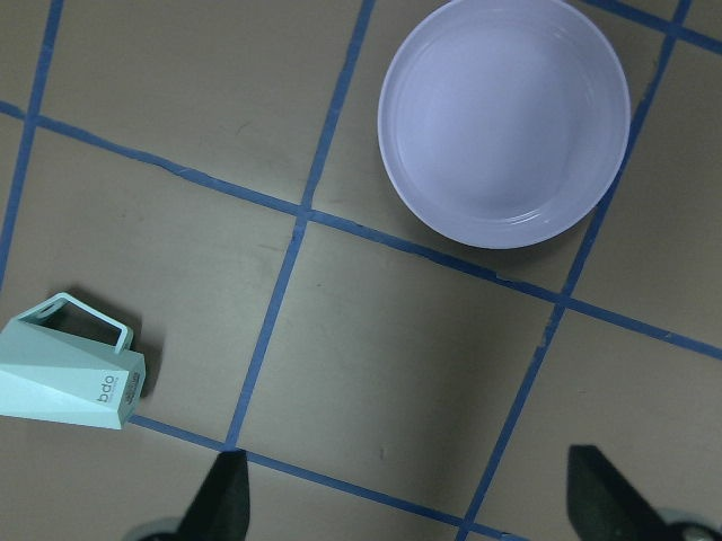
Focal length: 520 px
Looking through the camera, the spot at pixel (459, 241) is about 43.6 centimetres away.
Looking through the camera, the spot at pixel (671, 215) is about 45.5 centimetres away.
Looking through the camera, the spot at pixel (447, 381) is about 48.6 centimetres away.
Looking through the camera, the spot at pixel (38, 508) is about 51.2 centimetres away.
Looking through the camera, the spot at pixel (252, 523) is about 51.5 centimetres away.
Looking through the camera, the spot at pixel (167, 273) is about 46.9 centimetres away.
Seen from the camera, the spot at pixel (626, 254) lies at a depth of 46.1 centimetres.
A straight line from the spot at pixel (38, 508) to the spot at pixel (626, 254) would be 60.8 centimetres long.
